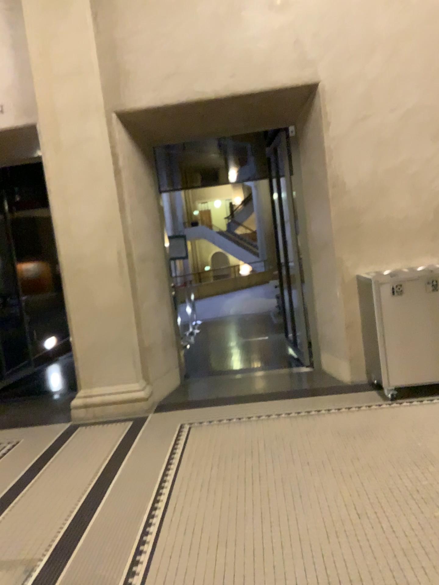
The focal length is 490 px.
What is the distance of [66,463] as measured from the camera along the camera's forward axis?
11.5ft

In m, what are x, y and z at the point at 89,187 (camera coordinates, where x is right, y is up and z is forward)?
(-1.15, 0.88, 4.36)

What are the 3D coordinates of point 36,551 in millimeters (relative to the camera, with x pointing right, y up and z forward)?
(-930, -1354, 2502)

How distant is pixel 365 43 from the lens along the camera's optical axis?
4266 mm

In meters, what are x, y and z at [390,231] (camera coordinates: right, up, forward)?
(1.56, 0.50, 4.41)

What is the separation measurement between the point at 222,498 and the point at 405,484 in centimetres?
102

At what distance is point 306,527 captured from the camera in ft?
7.89

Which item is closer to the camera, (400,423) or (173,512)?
(173,512)

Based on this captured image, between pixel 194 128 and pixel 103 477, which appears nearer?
pixel 103 477

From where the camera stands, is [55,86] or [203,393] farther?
[203,393]

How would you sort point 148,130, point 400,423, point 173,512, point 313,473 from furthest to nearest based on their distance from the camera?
point 148,130 > point 400,423 > point 313,473 > point 173,512

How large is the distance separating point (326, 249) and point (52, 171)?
262 centimetres

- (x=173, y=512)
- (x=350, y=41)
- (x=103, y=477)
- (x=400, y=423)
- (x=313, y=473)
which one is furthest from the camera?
(x=350, y=41)

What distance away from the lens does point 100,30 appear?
4371 millimetres

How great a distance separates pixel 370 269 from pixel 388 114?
138 cm

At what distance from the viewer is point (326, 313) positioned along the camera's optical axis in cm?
486

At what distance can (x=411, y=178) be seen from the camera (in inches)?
171

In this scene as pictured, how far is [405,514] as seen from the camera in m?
2.43

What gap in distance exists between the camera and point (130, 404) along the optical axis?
448 cm

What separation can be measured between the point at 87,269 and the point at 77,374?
996mm

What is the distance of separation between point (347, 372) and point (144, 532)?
2.70 metres

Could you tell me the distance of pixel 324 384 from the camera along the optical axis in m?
4.66

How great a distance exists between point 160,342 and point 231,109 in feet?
7.71
